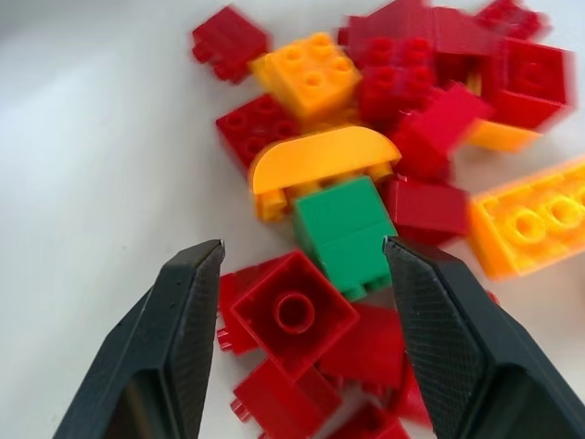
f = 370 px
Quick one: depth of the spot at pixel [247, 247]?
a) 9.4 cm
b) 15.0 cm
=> b
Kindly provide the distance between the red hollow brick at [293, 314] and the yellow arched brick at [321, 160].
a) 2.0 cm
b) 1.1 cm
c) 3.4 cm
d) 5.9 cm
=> d
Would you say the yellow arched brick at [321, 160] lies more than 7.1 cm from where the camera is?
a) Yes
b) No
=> a
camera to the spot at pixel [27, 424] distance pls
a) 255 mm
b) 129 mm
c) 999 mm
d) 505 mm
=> b
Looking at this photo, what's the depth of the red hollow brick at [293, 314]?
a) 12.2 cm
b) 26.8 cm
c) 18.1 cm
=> a
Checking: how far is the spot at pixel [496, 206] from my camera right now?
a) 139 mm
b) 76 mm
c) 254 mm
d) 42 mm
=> a
